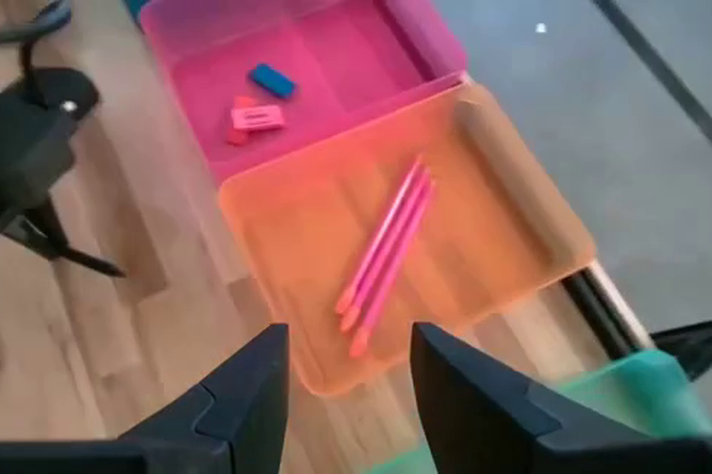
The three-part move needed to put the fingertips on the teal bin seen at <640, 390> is 258 millimeters right, 176 millimeters down and 225 millimeters forward.
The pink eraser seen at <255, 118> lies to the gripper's left.
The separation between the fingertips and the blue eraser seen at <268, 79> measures 426 millimeters.
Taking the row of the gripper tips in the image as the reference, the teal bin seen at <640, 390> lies below it.
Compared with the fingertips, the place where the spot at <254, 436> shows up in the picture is lower.
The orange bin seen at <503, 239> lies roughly 373 millimeters from the fingertips.
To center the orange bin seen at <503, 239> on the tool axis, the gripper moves 169 millimeters right and 78 millimeters down.
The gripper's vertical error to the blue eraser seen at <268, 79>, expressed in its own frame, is 63 millimeters up.
